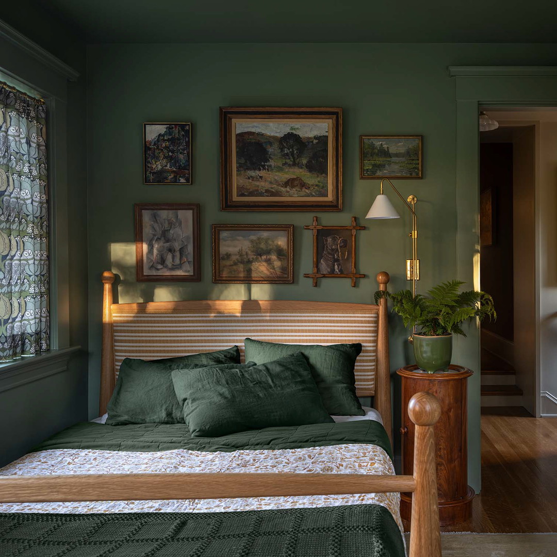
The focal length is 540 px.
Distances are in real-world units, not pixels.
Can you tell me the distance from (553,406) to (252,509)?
4.18 meters

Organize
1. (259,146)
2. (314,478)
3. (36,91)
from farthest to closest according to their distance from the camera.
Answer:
(259,146) → (36,91) → (314,478)

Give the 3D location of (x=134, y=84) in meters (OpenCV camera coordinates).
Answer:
(-0.90, -1.22, 3.39)

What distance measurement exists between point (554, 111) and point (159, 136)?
350 cm

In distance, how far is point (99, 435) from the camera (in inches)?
103

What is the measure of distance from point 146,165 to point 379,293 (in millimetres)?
1650

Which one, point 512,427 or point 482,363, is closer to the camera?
point 512,427

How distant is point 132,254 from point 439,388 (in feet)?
6.60

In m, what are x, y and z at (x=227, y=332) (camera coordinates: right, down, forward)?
(-0.31, 0.33, 3.33)

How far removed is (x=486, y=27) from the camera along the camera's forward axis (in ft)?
10.3

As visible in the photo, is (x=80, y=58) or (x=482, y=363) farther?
(x=482, y=363)

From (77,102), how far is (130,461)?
219cm

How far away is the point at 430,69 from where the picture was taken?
133 inches

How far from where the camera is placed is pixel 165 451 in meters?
2.39

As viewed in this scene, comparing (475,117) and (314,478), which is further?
(475,117)

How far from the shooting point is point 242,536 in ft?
5.11

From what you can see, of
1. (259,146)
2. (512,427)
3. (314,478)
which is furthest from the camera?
(512,427)

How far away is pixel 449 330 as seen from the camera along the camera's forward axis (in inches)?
119

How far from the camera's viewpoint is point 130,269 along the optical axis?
3432 mm

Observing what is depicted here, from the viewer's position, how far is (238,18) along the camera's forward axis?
9.93 feet

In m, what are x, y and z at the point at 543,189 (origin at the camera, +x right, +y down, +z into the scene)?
(2.48, -0.83, 5.07)

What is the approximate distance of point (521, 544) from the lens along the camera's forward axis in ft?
8.83

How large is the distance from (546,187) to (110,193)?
3.95 meters
